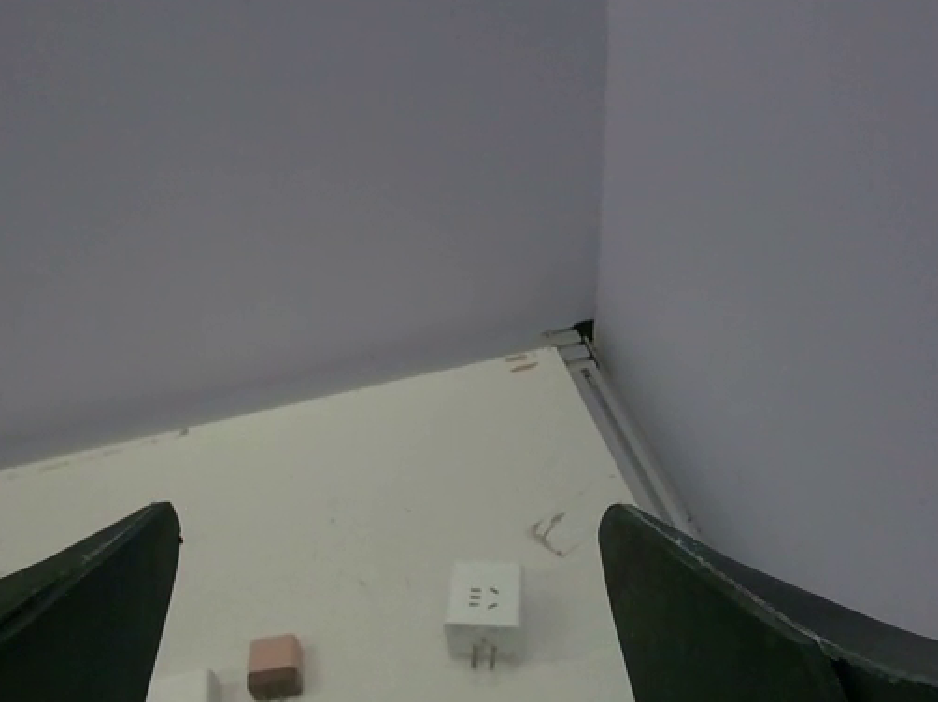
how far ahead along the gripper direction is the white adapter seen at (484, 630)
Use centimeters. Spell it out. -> Sixteen centimetres
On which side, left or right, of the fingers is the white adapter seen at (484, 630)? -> Right
